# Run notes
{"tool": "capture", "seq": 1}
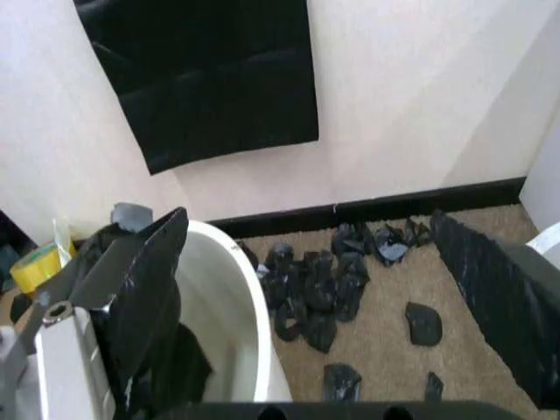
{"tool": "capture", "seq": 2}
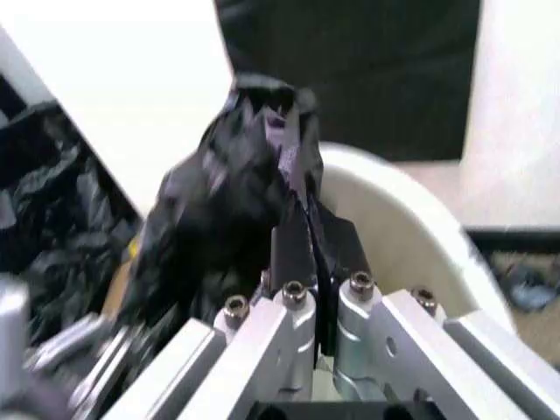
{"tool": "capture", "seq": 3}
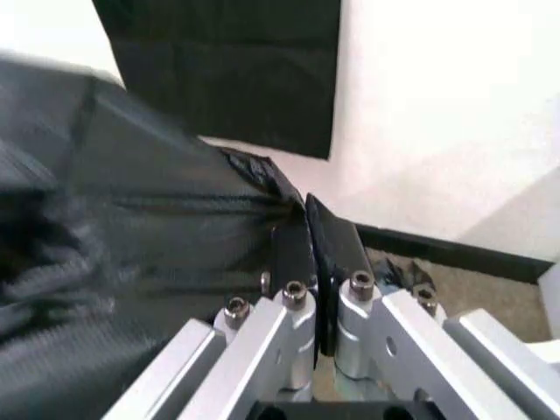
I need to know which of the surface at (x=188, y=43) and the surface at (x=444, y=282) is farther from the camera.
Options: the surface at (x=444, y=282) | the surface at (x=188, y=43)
the surface at (x=444, y=282)
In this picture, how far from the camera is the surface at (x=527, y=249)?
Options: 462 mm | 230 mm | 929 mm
462 mm
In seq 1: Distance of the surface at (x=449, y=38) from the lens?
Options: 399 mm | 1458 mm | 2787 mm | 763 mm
399 mm
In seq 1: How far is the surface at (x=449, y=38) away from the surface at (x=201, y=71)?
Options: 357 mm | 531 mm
357 mm
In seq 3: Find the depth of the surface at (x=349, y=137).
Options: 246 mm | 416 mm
416 mm
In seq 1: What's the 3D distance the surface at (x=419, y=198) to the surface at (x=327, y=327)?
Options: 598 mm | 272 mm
272 mm
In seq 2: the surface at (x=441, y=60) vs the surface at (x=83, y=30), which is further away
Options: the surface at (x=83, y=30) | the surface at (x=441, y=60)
the surface at (x=83, y=30)
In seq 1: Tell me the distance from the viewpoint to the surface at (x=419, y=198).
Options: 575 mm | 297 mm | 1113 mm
575 mm
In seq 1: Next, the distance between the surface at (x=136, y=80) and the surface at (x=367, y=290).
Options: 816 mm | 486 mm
486 mm
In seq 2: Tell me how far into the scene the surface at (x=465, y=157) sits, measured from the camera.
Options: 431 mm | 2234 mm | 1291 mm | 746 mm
431 mm
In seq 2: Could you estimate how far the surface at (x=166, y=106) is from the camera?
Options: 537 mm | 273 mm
537 mm
